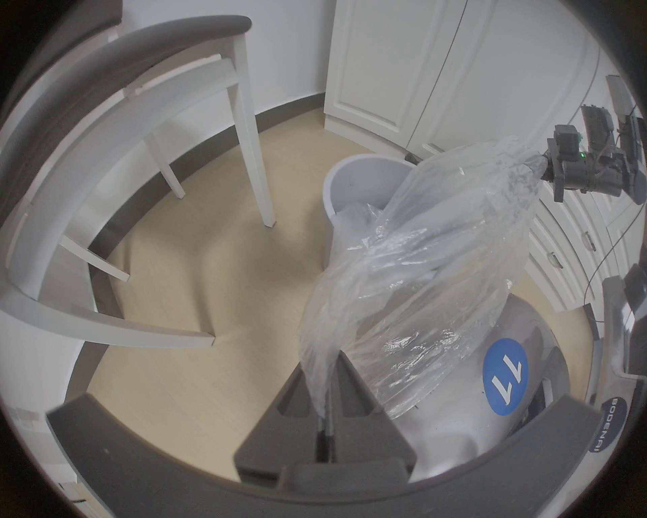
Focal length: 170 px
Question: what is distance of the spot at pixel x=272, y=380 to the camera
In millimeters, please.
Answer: Roughly 314 mm.

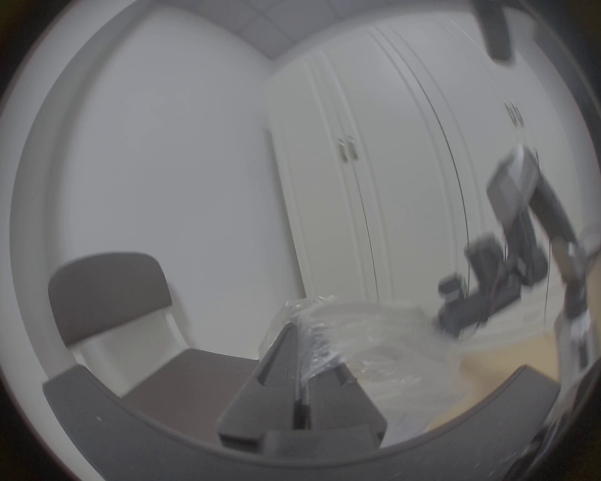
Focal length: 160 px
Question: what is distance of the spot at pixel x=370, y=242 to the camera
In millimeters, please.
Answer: Roughly 659 mm.

